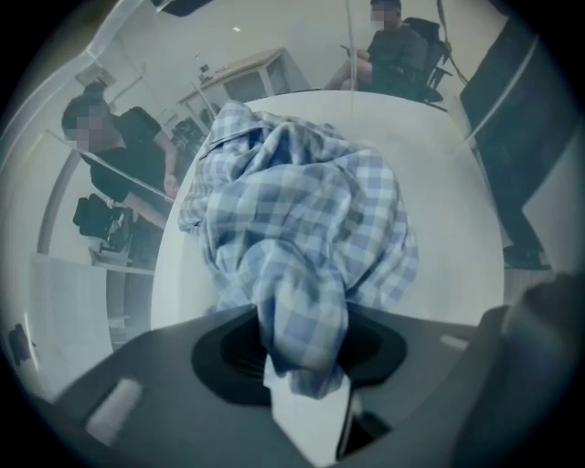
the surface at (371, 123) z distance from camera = 40.8 cm
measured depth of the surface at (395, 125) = 38.8 cm
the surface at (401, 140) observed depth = 36.6 cm
